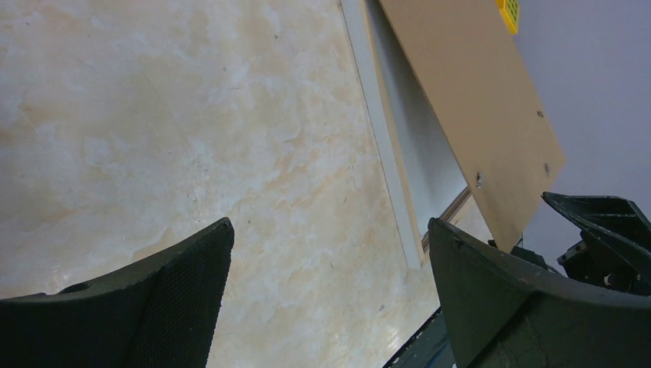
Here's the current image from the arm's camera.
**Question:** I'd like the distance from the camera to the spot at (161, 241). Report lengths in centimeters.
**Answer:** The depth is 22.8 centimeters.

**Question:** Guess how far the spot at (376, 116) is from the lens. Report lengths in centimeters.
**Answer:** It's about 38.9 centimeters away.

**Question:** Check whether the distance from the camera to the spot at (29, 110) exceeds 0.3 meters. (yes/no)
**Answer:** No

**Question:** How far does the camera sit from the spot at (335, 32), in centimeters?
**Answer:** Maybe 34.9 centimeters.

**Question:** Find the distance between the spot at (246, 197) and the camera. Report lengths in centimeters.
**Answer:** That's 27.5 centimeters.

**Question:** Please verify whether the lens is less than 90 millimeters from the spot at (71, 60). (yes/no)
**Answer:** No

